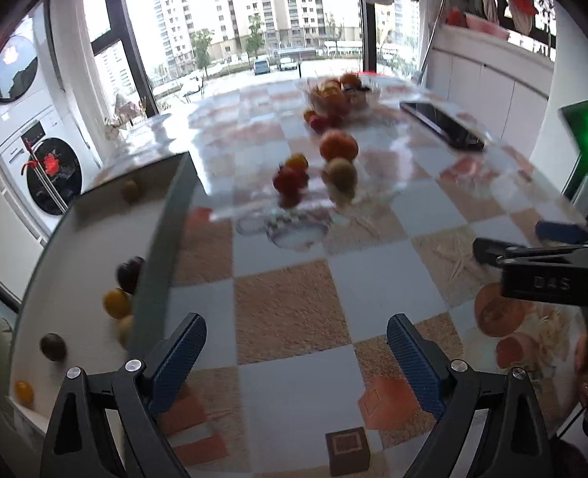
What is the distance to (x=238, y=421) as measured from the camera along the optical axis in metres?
0.097

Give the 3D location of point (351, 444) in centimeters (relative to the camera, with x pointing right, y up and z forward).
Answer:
(2.8, -10.0, 8.3)

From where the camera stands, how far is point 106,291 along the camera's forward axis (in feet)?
0.520

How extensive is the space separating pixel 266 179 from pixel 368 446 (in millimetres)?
230

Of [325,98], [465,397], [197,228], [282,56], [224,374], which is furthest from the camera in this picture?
[282,56]

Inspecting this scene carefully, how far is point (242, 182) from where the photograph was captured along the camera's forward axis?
0.234 metres

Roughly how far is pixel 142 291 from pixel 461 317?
0.648 feet

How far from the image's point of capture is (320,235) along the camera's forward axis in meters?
0.175

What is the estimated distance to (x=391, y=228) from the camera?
17.2 cm

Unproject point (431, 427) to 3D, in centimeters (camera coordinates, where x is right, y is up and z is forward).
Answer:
(7.1, -9.6, 7.9)

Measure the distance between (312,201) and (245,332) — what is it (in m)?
0.119

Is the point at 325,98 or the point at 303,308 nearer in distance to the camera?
the point at 303,308

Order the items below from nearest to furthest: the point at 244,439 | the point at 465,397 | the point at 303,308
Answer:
the point at 465,397 → the point at 244,439 → the point at 303,308

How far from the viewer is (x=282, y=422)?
0.312ft

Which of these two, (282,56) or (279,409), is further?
(282,56)

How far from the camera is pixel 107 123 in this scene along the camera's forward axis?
41.98 inches

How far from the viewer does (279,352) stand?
12.2 centimetres

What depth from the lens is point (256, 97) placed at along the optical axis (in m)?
0.445

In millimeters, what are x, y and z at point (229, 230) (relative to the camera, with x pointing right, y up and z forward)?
(-53, 7, 190)

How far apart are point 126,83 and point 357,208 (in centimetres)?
198.3

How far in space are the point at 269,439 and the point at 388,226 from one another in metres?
0.163

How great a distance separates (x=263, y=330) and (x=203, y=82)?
129.46 inches

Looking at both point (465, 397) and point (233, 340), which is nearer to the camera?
point (465, 397)
